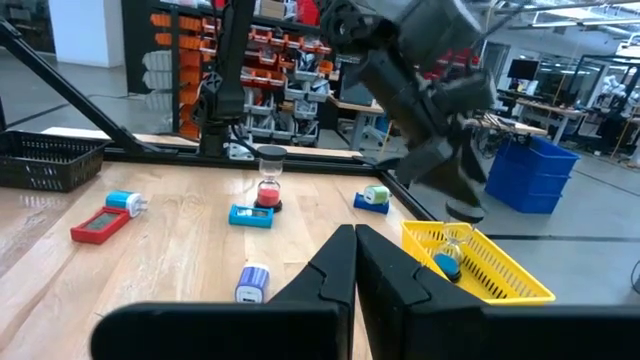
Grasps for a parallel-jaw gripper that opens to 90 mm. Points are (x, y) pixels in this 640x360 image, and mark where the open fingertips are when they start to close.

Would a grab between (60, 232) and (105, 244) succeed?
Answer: No

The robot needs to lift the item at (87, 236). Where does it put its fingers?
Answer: [[92, 212], [134, 222]]

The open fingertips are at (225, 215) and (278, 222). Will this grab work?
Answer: Yes

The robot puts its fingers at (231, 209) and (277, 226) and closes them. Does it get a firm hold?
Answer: Yes

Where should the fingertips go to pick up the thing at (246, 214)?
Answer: [[226, 216], [276, 222]]

